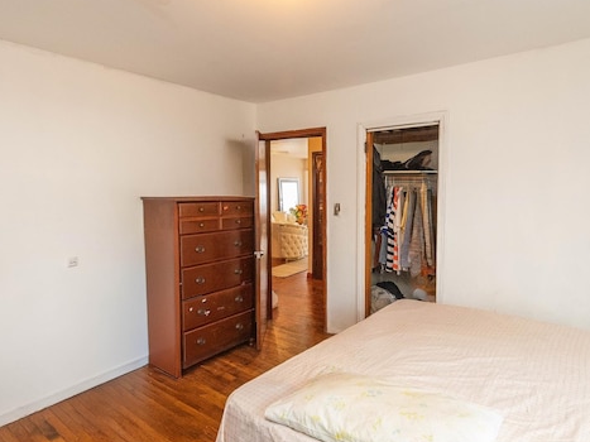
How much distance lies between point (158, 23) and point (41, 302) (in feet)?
6.33

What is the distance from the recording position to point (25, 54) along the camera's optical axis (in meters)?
2.34

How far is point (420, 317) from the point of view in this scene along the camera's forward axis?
2.30 meters

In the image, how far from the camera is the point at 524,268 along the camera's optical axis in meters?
2.61

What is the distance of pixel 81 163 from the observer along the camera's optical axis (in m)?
2.64

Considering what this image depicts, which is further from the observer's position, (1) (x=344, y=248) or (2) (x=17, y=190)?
(1) (x=344, y=248)

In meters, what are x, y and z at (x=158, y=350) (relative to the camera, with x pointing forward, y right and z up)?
(3.01, -1.10, -1.04)

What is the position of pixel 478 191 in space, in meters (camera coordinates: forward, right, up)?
(2.76, 1.36, 0.22)

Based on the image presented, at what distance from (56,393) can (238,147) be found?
2.60 meters

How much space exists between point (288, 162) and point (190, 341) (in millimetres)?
6009

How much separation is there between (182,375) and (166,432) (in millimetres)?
676

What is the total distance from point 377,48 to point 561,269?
1910 mm

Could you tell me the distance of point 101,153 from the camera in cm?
276

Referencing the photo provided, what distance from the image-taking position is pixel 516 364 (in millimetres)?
1645

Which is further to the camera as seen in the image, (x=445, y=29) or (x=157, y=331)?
(x=157, y=331)

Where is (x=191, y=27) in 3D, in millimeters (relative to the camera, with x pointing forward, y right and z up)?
(2089, -585, 1095)

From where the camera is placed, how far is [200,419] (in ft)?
7.63

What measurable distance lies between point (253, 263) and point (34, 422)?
1.88 m

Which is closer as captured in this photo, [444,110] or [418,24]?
[418,24]

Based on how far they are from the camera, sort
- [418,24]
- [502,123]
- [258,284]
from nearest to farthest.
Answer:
[418,24], [502,123], [258,284]

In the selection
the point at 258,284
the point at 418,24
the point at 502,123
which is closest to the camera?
the point at 418,24

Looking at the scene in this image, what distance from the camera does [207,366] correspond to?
3025mm

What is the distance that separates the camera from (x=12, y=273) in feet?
7.66
